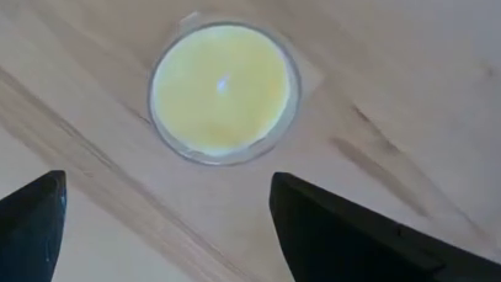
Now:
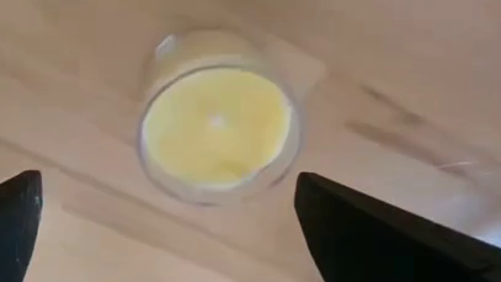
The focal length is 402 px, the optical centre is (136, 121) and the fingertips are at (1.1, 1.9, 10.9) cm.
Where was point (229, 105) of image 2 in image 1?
[238, 69]
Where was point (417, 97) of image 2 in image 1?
[398, 128]
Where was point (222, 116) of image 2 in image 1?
[228, 79]
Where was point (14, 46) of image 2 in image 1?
out of view
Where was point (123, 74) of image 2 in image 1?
[142, 39]
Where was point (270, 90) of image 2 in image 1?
[278, 61]
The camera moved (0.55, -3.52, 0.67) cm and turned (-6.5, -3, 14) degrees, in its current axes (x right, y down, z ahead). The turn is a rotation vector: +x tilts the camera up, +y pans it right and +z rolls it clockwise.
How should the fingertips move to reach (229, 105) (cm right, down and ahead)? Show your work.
Same point in image 1: (238, 69)
Lens distortion: small
Corrected for the turn = (238, 69) rotated by (6.5, 3, -14) degrees = (241, -6)
Disparity in y = -6 - 105 = -111 px
Pixels from centre = -6 - 121 = -127 px
Depth = (focal length × move down - pixels from centre × move ahead) / disparity = (402 × (-3.52) - (-127) × 0.67) / (-111) = (-1415.04 - (-85.09)) / (-111) = -1329.95 / (-111) = 12.0 cm
Right of the camera = (x - centre x) × depth / focal length = (229 - 136) × 12.0 / 402 = 2.8 cm
Down from the camera = (y - centre y) × depth / focal length = (105 - 121) × 12.0 / 402 = -0.5 cm
From the fingertips = (right, down, depth) - fingertips = (2.8, -0.5, 12.0) - (1.1, 1.9, 10.9) = (1.7, -2.4, 1.1) cm
Between the fingers? no
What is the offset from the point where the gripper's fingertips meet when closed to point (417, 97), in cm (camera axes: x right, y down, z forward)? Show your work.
Same point in image 1: (398, 128)
Lens distortion: small
Corrected for the turn = (398, 128) rotated by (6.5, 3, -14) degrees = (421, 12)
Disparity in y = 12 - 97 = -85 px
Pixels from centre = 12 - 121 = -109 px
Depth = (focal length × move down - pixels from centre × move ahead) / disparity = (402 × (-3.52) - (-109) × 0.67) / (-85) = (-1415.04 - (-73.03)) / (-85) = -1342.01 / (-85) = 15.8 cm
Right of the camera ≈ 11.2 cm
Down from the camera ≈ -0.9 cm
From the fingertips = (right, down, depth) - fingertips = (11.2, -0.9, 15.8) - (1.1, 1.9, 10.9) = (10.1, -2.8, 4.9) cm
Between the fingers? no
